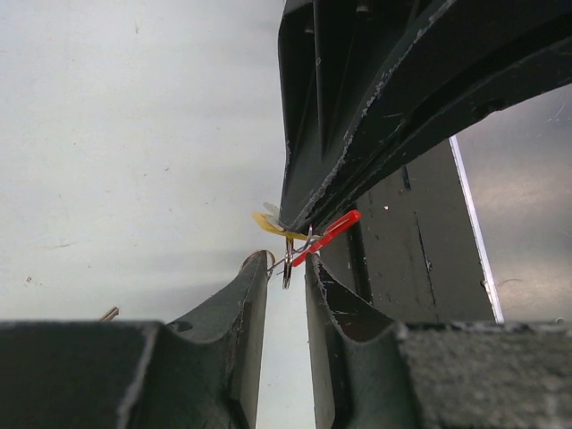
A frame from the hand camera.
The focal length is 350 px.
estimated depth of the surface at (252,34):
0.387 m
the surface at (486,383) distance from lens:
0.031 m
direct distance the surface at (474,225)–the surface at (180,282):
0.292 m
